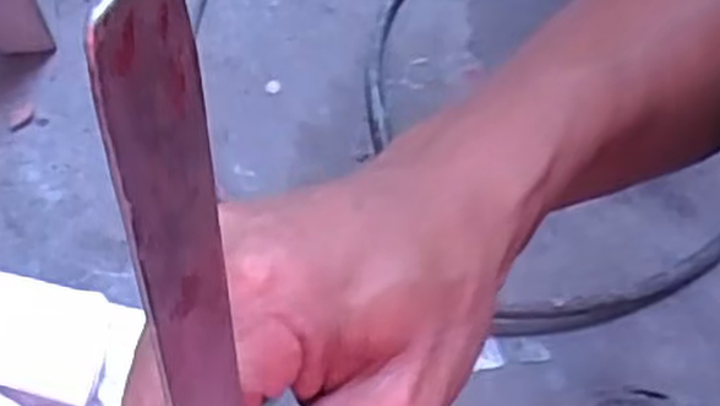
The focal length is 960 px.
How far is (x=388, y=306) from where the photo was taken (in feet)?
0.740

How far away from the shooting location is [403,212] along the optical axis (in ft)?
0.808

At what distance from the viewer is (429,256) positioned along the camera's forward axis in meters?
0.235

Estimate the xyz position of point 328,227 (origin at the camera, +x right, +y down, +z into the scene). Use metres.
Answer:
(-0.008, 0.006, 0.233)

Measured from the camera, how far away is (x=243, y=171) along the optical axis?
2.434ft

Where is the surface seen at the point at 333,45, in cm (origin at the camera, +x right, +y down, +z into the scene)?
(-2.4, -13.2, 82.4)

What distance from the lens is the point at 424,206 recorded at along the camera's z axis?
9.89 inches

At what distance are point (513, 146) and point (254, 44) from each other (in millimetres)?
579

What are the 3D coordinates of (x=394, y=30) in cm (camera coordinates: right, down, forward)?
(2.7, -14.6, 83.6)

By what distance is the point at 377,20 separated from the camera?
0.841m

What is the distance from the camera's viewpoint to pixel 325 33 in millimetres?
832

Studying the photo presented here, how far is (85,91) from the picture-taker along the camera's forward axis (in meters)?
0.827

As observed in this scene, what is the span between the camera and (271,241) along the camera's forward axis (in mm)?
223

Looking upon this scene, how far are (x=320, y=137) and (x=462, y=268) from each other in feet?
1.735

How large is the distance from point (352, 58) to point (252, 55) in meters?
0.084

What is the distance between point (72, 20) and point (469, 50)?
0.351 m

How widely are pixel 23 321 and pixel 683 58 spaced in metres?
0.447

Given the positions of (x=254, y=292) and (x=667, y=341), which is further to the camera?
(x=667, y=341)

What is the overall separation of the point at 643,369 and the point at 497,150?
43.4cm
